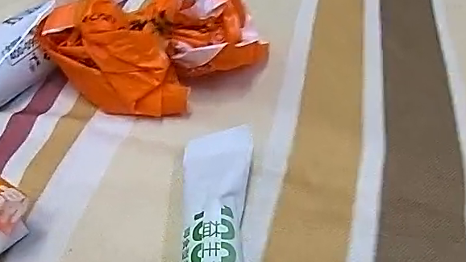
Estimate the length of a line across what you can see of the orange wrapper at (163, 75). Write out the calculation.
Physical size ≈ 4.1 cm
Opposite edges: (142, 8), (176, 114)
Apparent size = sqrt((176 - 142)^2 + (114 - 8)^2) = 111 px
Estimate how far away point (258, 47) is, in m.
0.184
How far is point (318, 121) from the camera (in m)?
0.175
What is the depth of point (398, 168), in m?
0.159
